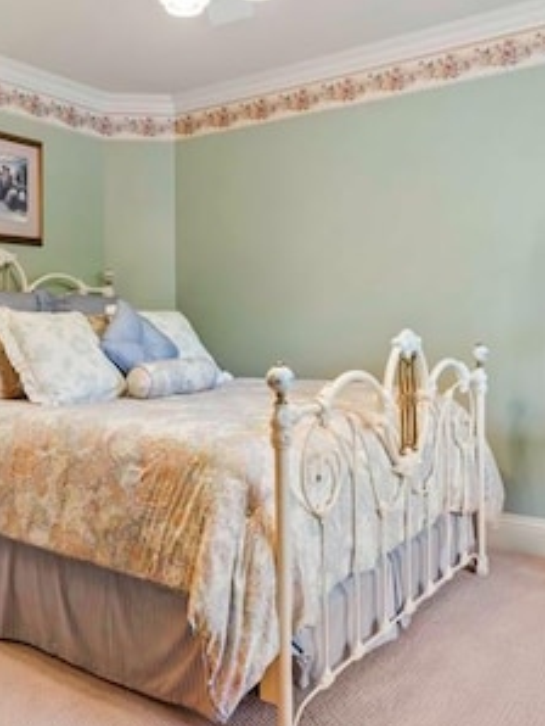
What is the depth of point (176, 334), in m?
3.66
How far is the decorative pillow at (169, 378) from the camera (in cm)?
313.1
